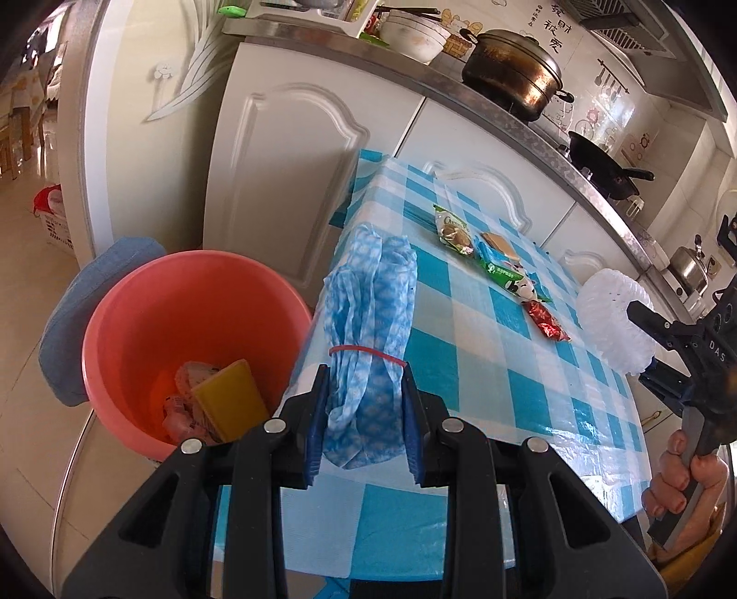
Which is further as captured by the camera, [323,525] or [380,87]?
[380,87]

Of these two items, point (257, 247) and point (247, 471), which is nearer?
point (247, 471)

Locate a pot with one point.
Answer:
(511, 74)

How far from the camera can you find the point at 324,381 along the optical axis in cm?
10.3

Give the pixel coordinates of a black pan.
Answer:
[599, 161]

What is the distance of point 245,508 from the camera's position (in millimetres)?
45

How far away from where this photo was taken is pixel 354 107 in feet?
1.455

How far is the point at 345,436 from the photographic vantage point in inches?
3.83

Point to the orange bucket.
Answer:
(138, 300)

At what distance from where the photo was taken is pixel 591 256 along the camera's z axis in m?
0.567

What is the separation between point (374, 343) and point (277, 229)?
2.014 feet

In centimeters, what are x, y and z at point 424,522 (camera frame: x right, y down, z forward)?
(2.9, 10.8, 10.4)

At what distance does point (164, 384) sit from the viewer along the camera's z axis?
12.30 inches

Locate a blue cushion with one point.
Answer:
[69, 314]

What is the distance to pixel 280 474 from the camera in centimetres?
6.2

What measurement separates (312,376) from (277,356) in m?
0.194

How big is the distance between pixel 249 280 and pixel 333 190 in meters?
0.357

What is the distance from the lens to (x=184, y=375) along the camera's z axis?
32.8cm

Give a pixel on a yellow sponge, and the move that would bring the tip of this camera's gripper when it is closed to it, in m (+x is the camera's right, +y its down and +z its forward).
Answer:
[231,401], offset (-0.171, 0.095, 0.188)

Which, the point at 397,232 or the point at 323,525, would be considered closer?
the point at 323,525

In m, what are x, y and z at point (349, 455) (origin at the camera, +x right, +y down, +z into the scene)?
(-0.006, 0.059, 0.097)

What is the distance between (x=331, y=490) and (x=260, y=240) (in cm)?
67.1
